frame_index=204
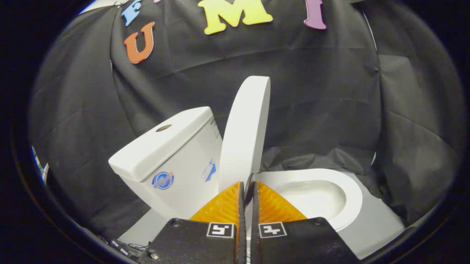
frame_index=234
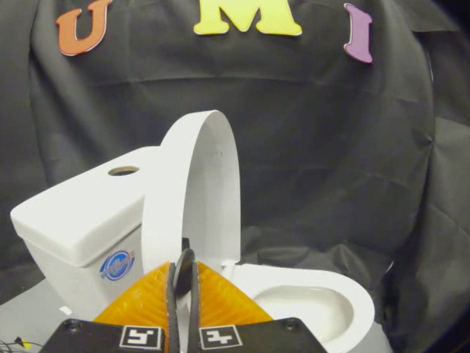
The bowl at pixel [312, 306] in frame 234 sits 46 cm from the camera.
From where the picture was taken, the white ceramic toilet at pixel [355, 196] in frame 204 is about 30 cm away.
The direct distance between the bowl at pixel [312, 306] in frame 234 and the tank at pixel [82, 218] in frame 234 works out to 57 cm.
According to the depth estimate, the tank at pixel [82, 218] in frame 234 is 15 cm from the camera.
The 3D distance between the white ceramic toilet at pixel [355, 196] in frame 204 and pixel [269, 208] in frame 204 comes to 45 cm.
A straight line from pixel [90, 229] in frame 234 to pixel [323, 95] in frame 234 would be 86 cm long.
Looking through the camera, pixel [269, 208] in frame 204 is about 9 cm away.
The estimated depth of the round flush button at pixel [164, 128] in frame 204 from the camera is 36 cm.
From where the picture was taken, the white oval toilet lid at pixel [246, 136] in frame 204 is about 13 cm away.
